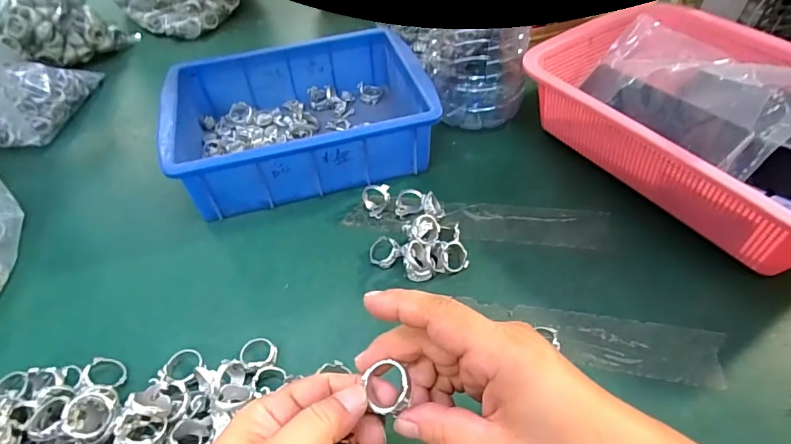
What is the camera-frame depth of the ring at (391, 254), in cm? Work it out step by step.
Edge pixels: (394, 239), (373, 264)
Physical size parallel to the image plane ≈ 2.8 cm
Size in the image = sqrt((394 - 373)^2 + (264 - 239)^2) = 33 px
Focal length ≈ 450 px
Distance from the camera = focal length * physical size / size in the image = 450 * 2.8 / 33 = 38.2 cm
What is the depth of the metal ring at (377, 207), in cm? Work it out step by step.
Edge pixels: (376, 184), (376, 219)
Physical size parallel to the image plane ≈ 3.2 cm
Size in the image = 219 - 184 = 35 px
Distance from the camera = focal length * physical size / size in the image = 450 * 3.2 / 35 = 41.1 cm
